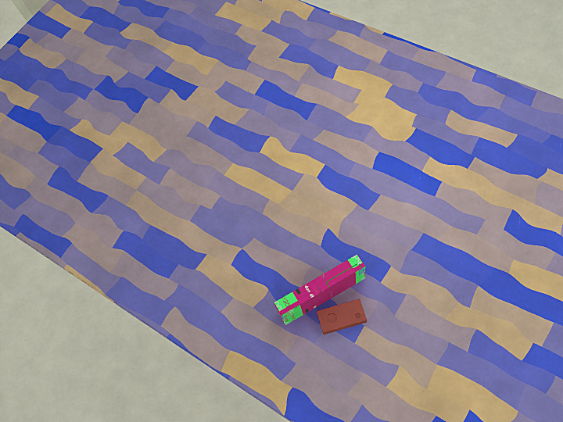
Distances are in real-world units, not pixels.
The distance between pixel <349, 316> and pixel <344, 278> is 6.5 cm.
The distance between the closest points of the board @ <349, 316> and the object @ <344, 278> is 1.0 cm.
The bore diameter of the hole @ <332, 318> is 1.6 cm.
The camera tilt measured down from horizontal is 63°.
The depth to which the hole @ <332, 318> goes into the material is 0.4 cm.
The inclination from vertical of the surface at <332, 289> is 1°.
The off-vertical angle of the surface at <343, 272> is 89°.
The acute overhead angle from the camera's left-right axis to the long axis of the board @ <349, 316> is 15°.
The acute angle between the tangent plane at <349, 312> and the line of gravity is 90°.
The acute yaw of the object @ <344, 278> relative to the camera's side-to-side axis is 29°.
